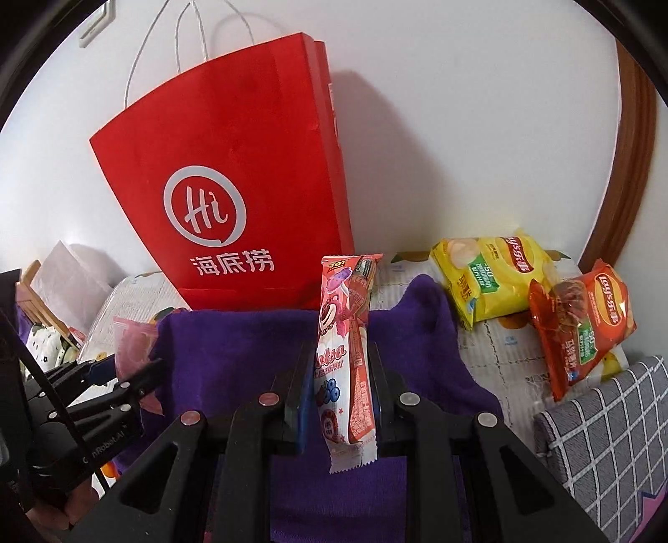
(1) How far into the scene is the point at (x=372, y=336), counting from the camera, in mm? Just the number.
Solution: 246
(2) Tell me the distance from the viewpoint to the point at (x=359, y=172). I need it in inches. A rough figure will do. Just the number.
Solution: 11
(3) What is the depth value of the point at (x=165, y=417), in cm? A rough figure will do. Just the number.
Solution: 21
